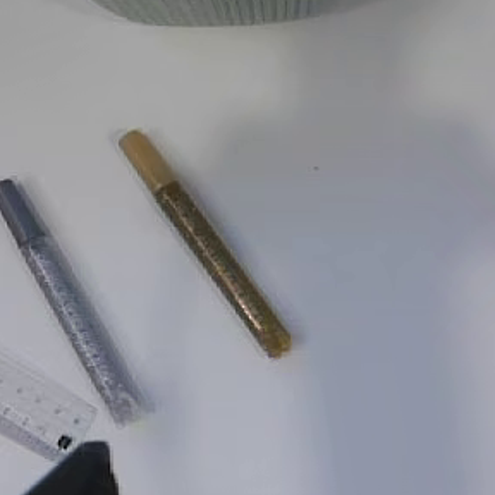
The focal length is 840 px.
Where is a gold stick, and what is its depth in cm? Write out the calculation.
Pixel: (256, 313)
Edges: (126, 134), (286, 353)
Span in pixels = √((286 − 126)² + (353 − 134)²) = 271 px
True span ≈ 13.0 cm
Depth = focal length × true span ÷ span in pixels = 840 × 13.0 ÷ 271 = 40.3 cm
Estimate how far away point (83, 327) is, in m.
0.392
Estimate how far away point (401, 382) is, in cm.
40.0
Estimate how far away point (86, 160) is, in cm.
41.4
